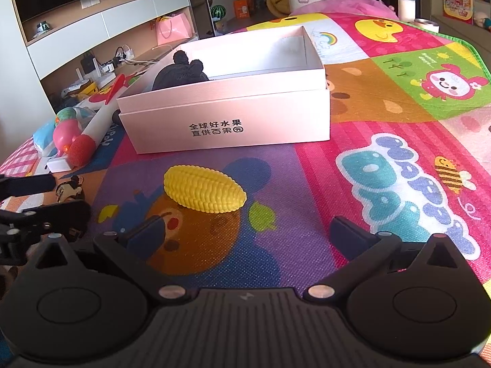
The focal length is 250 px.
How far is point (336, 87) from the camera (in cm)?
31.4
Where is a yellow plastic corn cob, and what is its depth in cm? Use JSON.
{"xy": [204, 188], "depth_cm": 16.7}
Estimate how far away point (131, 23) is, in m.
1.48
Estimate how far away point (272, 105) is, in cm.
20.5
